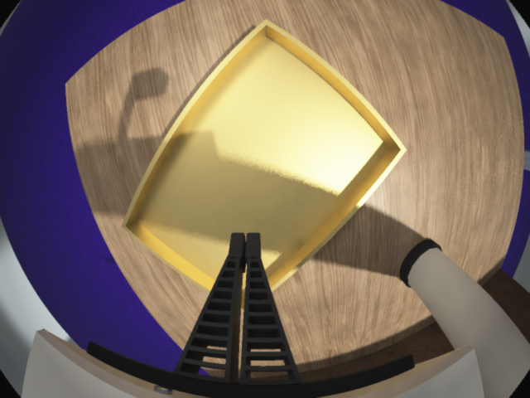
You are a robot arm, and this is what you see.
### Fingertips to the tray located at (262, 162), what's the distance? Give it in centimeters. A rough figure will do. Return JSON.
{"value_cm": 13}

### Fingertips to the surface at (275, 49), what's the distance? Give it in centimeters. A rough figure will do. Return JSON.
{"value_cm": 20}

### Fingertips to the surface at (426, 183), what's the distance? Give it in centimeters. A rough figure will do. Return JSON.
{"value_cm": 27}

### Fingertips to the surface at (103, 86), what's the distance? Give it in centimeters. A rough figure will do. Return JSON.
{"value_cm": 30}

